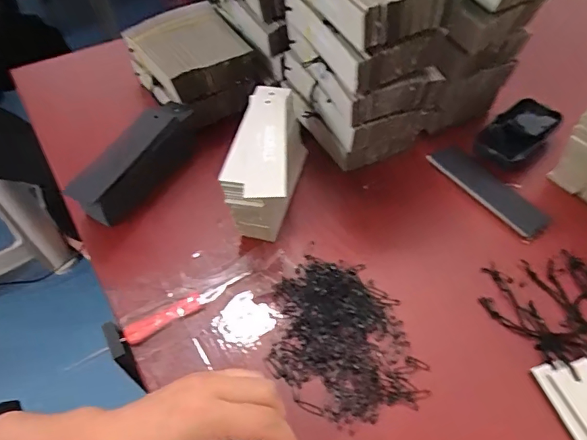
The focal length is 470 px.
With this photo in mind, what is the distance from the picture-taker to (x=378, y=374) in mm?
352

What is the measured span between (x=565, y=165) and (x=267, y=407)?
0.38 metres

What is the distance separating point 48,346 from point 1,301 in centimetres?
17.1

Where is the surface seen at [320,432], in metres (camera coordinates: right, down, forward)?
(0.019, 0.147, 0.325)

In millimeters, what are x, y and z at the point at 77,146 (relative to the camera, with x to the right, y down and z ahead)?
(-341, -115, 742)

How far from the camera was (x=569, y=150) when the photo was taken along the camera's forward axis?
17.88 inches

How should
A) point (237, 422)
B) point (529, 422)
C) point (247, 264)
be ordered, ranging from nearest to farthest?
point (237, 422) < point (529, 422) < point (247, 264)

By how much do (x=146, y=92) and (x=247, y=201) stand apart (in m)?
0.31

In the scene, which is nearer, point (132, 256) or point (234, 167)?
point (234, 167)

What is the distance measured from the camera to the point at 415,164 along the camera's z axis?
0.49 metres

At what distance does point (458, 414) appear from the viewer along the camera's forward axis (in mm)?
335

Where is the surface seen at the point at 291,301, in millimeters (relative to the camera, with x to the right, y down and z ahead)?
(-2, 67, 390)

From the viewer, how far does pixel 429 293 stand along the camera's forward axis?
0.40 m

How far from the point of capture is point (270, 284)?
0.40 meters

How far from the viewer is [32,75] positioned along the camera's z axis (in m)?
0.61

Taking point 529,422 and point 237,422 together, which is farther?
point 529,422

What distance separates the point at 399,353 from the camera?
364mm

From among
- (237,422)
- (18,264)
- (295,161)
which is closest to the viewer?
(237,422)

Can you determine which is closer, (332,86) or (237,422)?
(237,422)

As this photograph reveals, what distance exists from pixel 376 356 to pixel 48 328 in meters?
1.19

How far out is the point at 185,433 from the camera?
26.8 centimetres

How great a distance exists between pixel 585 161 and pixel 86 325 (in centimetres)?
125.1

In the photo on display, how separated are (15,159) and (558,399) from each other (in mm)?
1000
